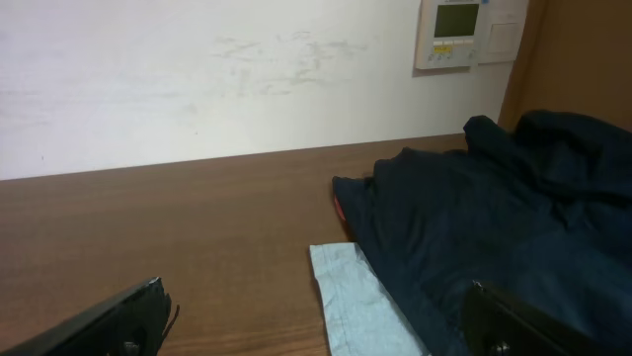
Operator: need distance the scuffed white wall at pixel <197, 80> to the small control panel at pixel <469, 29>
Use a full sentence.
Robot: The scuffed white wall at pixel <197, 80> and the small control panel at pixel <469, 29> sit about 514 millimetres from each other.
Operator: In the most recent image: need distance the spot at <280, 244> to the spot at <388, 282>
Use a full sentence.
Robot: The estimated distance from the spot at <388, 282> to the spot at <280, 244> is 135 millimetres.
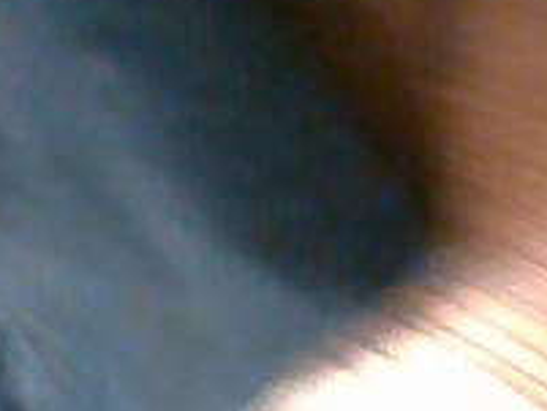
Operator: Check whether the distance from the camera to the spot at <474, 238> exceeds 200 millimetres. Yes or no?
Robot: no
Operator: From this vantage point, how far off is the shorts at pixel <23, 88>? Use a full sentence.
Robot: The distance between the lens and the shorts at pixel <23, 88> is 168 millimetres.
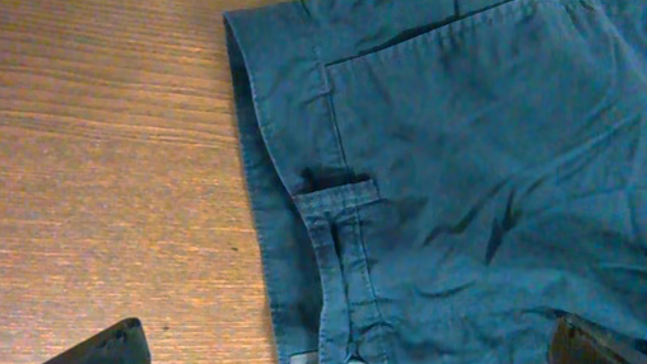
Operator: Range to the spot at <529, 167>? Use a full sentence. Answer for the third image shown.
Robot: Looking through the camera, the spot at <529, 167> is about 246 millimetres away.
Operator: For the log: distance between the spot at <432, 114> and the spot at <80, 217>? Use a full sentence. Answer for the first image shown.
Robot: The spot at <432, 114> and the spot at <80, 217> are 651 millimetres apart.
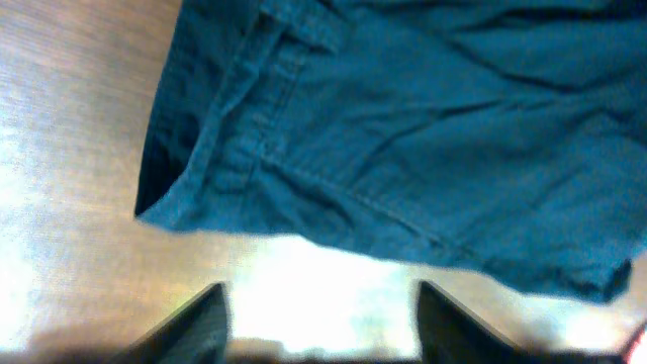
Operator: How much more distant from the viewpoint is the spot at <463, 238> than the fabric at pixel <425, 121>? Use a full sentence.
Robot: The distance from the camera to the spot at <463, 238> minus the distance to the fabric at pixel <425, 121> comes out to 69 millimetres.
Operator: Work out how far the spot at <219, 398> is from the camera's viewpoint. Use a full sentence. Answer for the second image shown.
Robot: In camera coordinates, the spot at <219, 398> has a depth of 167 millimetres.
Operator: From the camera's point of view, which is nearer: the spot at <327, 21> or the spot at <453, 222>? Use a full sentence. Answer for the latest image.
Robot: Of the spot at <327, 21> and the spot at <453, 222>, the one in front from the camera's view is the spot at <327, 21>.
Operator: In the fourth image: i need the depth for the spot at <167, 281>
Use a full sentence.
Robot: Along the camera's viewing axis, the spot at <167, 281> is 208 millimetres out.
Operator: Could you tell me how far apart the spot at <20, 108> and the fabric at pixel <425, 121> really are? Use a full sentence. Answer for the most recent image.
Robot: The spot at <20, 108> and the fabric at pixel <425, 121> sit about 184 millimetres from each other.
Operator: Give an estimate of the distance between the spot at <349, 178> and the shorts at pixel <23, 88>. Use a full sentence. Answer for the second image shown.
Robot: The distance of the spot at <349, 178> from the shorts at pixel <23, 88> is about 60 millimetres.
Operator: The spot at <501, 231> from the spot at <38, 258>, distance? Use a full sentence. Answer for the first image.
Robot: The Euclidean distance from the spot at <501, 231> to the spot at <38, 258> measures 523 millimetres.
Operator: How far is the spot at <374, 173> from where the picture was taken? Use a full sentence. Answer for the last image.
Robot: The scene depth at the spot at <374, 173> is 181 millimetres.
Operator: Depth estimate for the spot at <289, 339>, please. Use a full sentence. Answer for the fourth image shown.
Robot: The spot at <289, 339> has a depth from the camera of 274 millimetres.
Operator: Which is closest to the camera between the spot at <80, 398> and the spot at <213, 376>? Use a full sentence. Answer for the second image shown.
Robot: The nearer to the camera, of the spot at <80, 398> and the spot at <213, 376>, is the spot at <213, 376>.
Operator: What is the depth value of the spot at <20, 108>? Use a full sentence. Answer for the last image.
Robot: Relative to the camera, the spot at <20, 108> sits at a depth of 138 millimetres.
